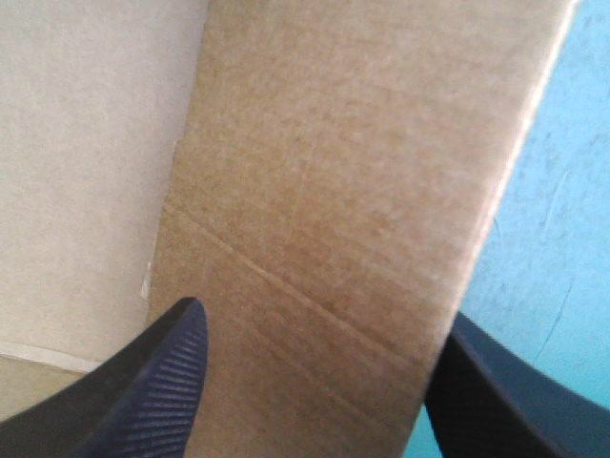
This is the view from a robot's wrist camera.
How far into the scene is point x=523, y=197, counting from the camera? 21.2 cm
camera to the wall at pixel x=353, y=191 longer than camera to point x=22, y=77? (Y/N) N
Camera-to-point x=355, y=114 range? 10.8 cm
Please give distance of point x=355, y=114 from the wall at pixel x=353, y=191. 1.7 cm
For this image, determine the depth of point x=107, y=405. 7.3 cm
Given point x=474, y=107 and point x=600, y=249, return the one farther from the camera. point x=600, y=249
